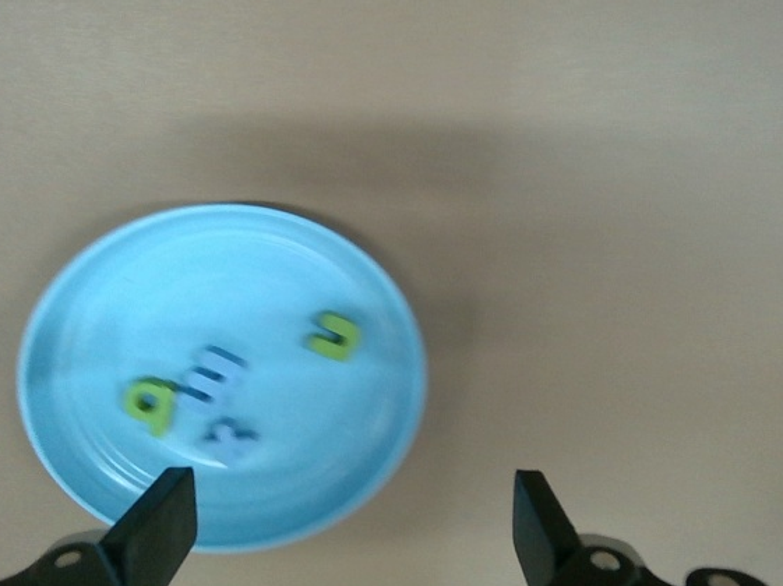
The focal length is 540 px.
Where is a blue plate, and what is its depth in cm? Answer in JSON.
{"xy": [226, 339], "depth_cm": 29.2}
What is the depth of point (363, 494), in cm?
31.4
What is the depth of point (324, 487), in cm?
32.2
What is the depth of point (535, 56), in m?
0.28
